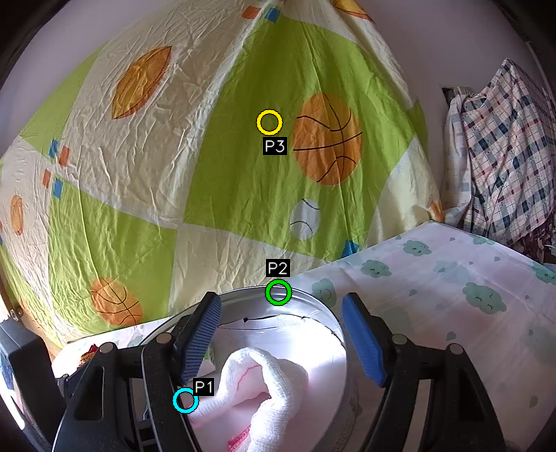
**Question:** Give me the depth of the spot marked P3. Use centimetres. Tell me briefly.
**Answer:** Somewhere near 32.5 centimetres.

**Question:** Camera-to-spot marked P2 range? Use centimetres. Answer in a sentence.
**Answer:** The depth is 26.7 centimetres.

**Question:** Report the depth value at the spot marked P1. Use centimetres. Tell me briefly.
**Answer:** 18.9 centimetres or so.

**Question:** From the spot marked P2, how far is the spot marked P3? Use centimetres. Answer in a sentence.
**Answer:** I'd say 27.3 centimetres.

